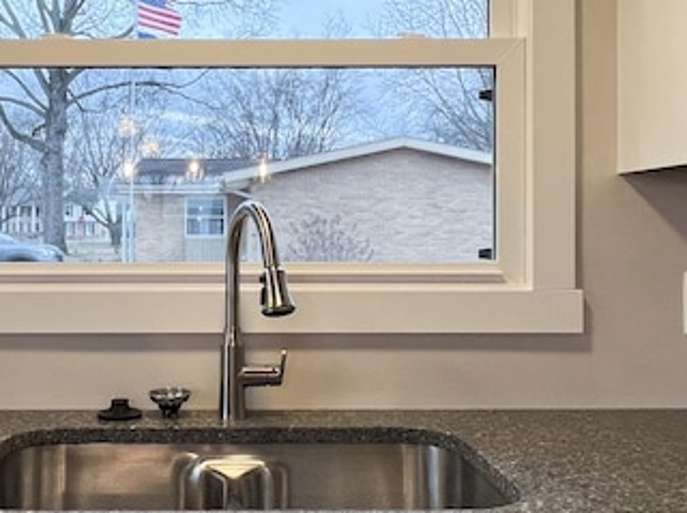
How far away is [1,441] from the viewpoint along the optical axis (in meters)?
1.34

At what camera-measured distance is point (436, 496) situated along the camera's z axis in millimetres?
1476

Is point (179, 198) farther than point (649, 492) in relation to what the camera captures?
Yes

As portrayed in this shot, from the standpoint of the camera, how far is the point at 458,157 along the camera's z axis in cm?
171

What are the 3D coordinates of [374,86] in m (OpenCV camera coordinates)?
(0.06, -0.33, 1.68)

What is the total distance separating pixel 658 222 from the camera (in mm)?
1694

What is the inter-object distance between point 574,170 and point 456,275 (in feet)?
0.96

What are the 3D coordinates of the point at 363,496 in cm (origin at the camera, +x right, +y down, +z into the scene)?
(3, 42, 151)

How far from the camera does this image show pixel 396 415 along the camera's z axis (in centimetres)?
160

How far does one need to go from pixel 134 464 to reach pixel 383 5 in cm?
99

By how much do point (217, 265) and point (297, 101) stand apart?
354 millimetres

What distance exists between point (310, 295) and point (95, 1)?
0.71 metres

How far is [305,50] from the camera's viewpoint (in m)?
1.62

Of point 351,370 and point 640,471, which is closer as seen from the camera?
point 640,471

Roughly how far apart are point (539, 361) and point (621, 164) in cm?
40

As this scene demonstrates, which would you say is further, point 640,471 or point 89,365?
point 89,365

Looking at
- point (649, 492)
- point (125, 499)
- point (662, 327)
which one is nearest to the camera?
point (649, 492)

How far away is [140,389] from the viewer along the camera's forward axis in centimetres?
159

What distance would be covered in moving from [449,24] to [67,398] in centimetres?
103

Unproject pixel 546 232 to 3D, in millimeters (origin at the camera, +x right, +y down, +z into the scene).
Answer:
(375, -44, 1652)

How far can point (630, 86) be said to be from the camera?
1.62 m

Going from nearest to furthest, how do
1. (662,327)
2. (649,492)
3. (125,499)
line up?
1. (649,492)
2. (125,499)
3. (662,327)

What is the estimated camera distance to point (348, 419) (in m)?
1.56
